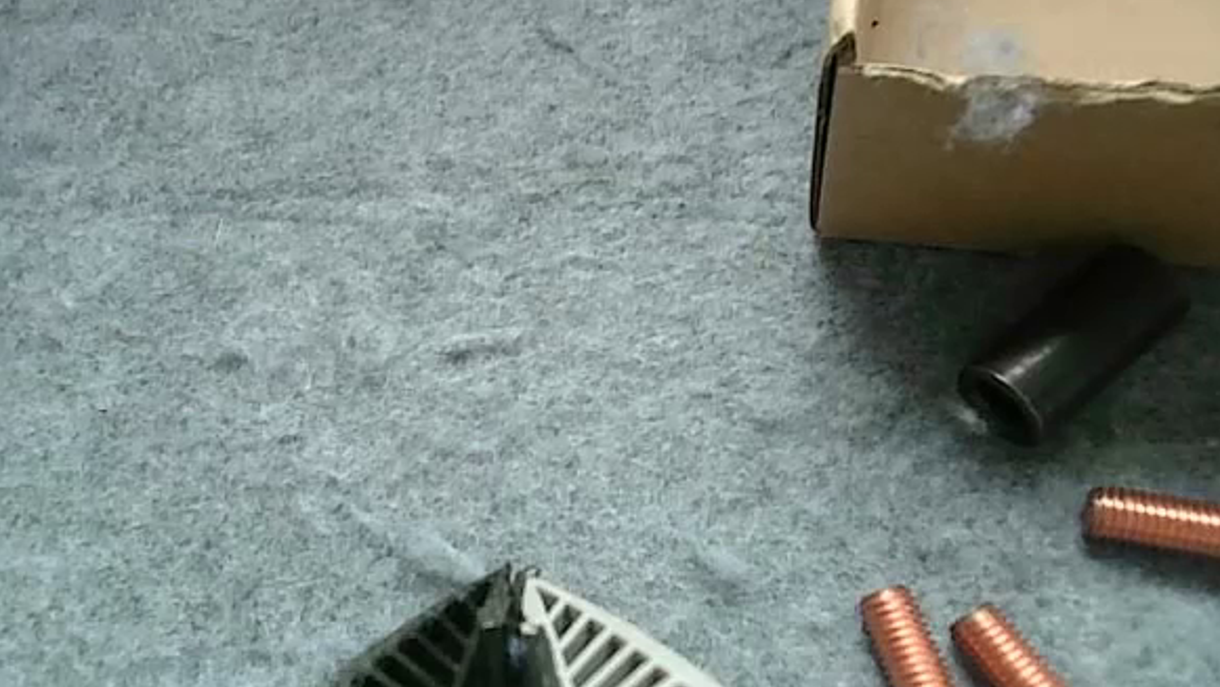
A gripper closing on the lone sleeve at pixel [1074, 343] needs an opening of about 1.7 cm.
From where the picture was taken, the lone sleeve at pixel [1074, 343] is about 15.6 cm away.
